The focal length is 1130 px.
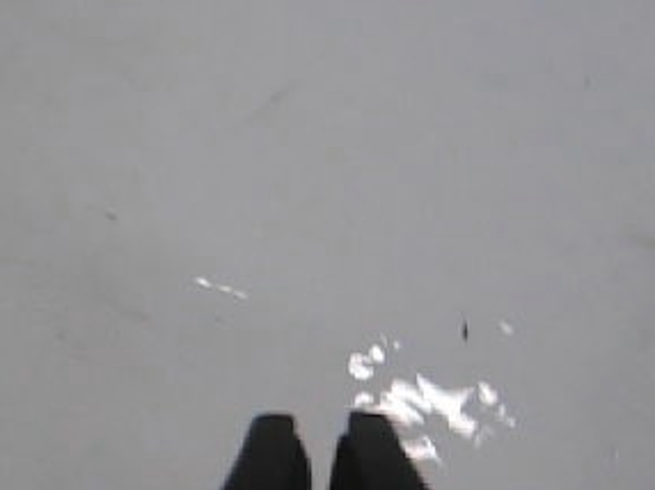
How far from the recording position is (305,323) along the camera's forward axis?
23.3cm

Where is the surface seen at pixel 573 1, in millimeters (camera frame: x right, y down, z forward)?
(53, -53, 242)

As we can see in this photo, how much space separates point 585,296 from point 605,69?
0.163 feet

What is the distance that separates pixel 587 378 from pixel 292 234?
7.2 centimetres

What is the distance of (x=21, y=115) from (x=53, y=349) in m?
0.05

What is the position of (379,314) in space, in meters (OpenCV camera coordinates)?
(0.011, 0.014, 0.236)

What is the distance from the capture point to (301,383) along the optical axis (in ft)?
0.77

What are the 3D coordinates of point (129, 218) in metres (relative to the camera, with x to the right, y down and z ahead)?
(-0.039, -0.005, 0.225)

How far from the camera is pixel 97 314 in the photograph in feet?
0.74

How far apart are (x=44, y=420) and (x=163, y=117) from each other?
64mm

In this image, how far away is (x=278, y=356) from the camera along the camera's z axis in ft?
0.76

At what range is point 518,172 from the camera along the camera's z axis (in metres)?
0.24

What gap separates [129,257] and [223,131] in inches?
1.24

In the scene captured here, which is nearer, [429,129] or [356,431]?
[356,431]

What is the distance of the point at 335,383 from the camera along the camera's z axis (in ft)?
0.77

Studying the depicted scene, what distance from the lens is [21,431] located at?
0.22m

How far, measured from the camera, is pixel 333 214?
233 millimetres

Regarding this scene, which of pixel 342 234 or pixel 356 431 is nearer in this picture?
pixel 356 431

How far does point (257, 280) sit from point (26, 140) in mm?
53

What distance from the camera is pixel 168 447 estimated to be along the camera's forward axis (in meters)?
0.23

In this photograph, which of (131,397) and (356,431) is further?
(131,397)
